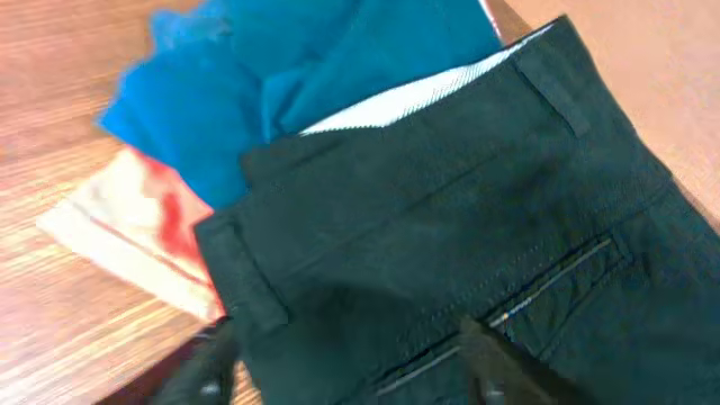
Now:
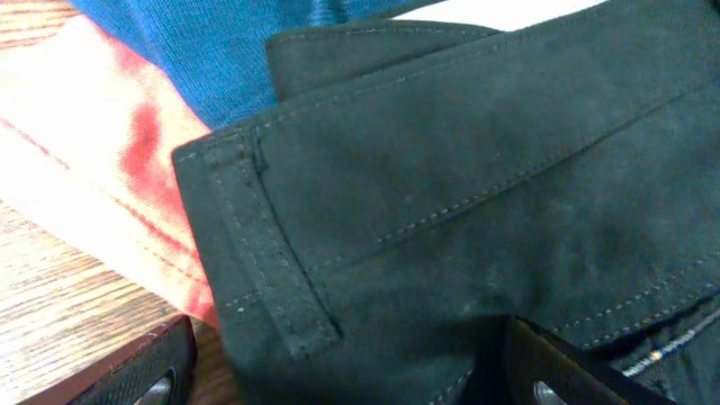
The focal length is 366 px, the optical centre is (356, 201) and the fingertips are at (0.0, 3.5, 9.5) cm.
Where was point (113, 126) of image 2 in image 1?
[151, 211]
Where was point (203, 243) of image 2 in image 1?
[213, 275]
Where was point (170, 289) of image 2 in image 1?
[195, 306]
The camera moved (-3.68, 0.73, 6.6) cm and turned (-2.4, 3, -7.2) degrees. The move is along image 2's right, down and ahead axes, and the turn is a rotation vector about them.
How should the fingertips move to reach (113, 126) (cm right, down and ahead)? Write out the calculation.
Same point in image 1: (151, 211)
Lens distortion: small
With the camera's turn undone = (151, 211) rotated by (2.4, -3, 7.2) degrees = (126, 168)
Shift in y = 168 − 126 = 42 px
Pixels from centre = 168 − 201 = -33 px
Depth = (focal length × move down − pixels from centre × move ahead) ÷ shift = (366 × 0.73 − (-33) × 6.6) ÷ 42 = (267.18 − (-217.8)) ÷ 42 = 484.98 ÷ 42 = 11.5 cm
Right of the camera = (x − centre x) × depth ÷ focal length = (113 − 356) × 11.5 ÷ 366 = -7.6 cm
Down from the camera = (y − centre y) × depth ÷ focal length = (126 − 201) × 11.5 ÷ 366 = -2.4 cm
From the fingertips = (right, down, depth) − fingertips = (-7.6, -2.4, 11.5) − (0.0, 3.5, 9.5) = (-7.6, -5.9, 2.0) cm
Between the fingers? no
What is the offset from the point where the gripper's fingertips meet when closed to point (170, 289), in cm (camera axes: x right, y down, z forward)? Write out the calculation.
Same point in image 1: (195, 306)
Lens distortion: small
With the camera's turn undone = (195, 306) rotated by (2.4, -3, 7.2) degrees = (162, 270)
Shift in y = 270 − 289 = -19 px
Pixels from centre = 270 − 201 = 69 px
Depth = (focal length × move down − pixels from centre × move ahead) ÷ shift = (366 × 0.73 − 69 × 6.6) ÷ (-19) = (267.18 − 455.4) ÷ (-19) = -188.22 ÷ (-19) = 9.9 cm
Right of the camera = (x − centre x) × depth ÷ focal length = (170 − 356) × 9.9 ÷ 366 = -5.0 cm
Down from the camera = (y − centre y) × depth ÷ focal length = (289 − 201) × 9.9 ÷ 366 = 2.4 cm
From the fingertips = (right, down, depth) − fingertips = (-5.0, 2.4, 9.9) − (0.0, 3.5, 9.5) = (-5.0, -1.1, 0.4) cm
Between the fingers? no
